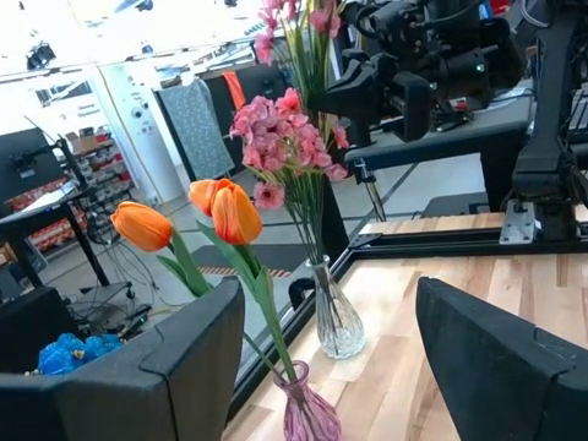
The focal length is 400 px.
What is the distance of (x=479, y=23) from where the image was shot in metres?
0.439

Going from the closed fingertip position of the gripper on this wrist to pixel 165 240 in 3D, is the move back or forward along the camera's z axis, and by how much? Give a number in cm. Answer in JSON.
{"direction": "forward", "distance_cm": 20.4}

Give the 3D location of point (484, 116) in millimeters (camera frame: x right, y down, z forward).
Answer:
(485, -264, 1006)

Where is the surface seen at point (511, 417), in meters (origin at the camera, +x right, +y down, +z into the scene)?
(0.037, 0.033, 0.066)

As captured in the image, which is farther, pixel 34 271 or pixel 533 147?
pixel 34 271

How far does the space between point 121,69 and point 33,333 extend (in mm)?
4131

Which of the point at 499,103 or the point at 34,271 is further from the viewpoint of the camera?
the point at 34,271

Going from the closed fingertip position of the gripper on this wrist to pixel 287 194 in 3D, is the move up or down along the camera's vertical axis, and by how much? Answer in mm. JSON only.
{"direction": "up", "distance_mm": 49}

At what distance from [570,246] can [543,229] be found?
0.156 feet

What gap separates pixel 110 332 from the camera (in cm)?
280.0

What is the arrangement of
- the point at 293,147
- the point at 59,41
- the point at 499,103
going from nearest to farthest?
the point at 293,147 < the point at 499,103 < the point at 59,41

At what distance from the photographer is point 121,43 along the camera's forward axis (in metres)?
5.264

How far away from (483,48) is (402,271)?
399 millimetres

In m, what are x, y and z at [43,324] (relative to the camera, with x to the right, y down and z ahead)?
(-1.463, 0.604, 2.298)

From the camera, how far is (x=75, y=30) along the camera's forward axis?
5026mm

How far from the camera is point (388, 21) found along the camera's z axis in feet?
1.327

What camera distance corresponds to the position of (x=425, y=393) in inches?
18.10

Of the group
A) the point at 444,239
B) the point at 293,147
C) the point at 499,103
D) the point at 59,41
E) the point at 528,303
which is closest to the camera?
the point at 293,147

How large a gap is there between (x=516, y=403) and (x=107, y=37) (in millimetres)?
6184

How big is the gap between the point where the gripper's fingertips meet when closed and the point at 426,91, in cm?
31.7

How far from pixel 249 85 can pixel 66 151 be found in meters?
2.245

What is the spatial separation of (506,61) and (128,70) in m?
5.784

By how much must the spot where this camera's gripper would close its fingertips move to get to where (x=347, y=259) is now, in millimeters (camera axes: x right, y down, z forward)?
(98, 59, 704)

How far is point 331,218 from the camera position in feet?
5.699

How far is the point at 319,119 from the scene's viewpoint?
17.63 inches

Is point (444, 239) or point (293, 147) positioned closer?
point (293, 147)

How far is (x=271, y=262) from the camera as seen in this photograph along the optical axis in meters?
3.223
